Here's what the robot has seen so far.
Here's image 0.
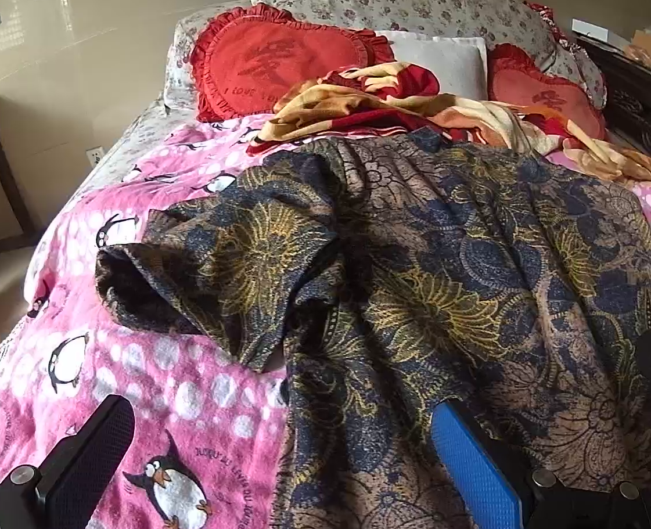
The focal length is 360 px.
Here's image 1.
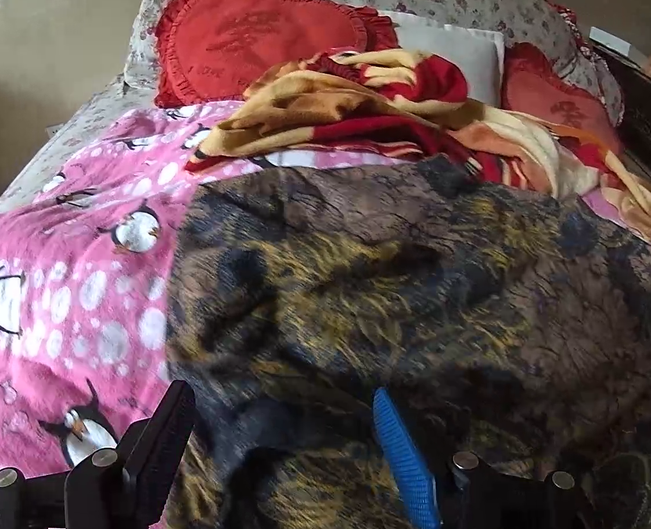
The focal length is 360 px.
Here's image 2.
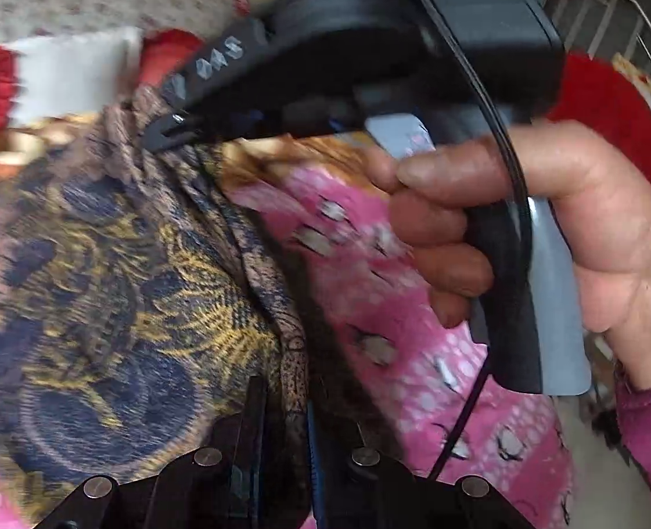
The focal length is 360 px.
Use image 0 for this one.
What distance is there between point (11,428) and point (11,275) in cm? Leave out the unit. 144.6
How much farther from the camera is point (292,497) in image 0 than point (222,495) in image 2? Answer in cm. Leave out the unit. 9.0
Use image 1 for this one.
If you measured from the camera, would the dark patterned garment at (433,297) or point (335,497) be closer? point (335,497)
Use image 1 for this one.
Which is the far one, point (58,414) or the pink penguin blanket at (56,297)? pink penguin blanket at (56,297)
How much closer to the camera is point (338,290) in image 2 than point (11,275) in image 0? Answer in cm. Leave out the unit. 71.0
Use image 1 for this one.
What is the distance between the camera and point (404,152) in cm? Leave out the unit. 26.1
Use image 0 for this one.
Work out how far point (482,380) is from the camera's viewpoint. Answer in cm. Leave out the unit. 20.7
